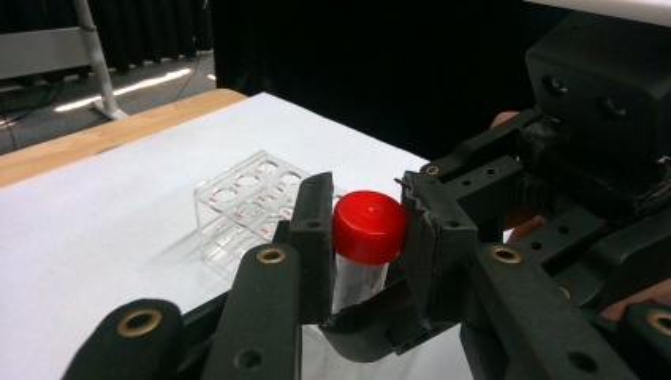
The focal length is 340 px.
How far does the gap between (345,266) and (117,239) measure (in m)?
0.279

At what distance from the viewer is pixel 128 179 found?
0.360 m

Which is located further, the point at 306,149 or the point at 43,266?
the point at 306,149

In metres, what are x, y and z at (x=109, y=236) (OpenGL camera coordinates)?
(-0.196, -0.040, -0.297)

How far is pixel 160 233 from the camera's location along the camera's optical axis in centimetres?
30.8

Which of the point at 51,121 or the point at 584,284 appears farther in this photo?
the point at 51,121

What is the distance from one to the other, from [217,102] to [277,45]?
2.883ft

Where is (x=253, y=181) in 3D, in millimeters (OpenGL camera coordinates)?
(-65, 7, -276)

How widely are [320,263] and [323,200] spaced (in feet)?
0.058

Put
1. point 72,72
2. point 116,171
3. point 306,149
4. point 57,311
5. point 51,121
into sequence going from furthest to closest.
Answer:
point 72,72, point 51,121, point 306,149, point 116,171, point 57,311

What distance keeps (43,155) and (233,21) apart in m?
1.096

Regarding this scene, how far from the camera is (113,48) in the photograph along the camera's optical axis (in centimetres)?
191.8

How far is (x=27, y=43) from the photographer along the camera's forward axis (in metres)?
1.289

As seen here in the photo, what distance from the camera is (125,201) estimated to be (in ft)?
1.092

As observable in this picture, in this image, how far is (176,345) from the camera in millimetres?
56

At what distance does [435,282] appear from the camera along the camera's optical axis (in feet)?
0.252

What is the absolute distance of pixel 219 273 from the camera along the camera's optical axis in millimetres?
282

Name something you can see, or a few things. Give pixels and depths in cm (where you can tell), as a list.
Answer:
- clear rack (246, 200)
- tube (360, 274): 9.4 cm
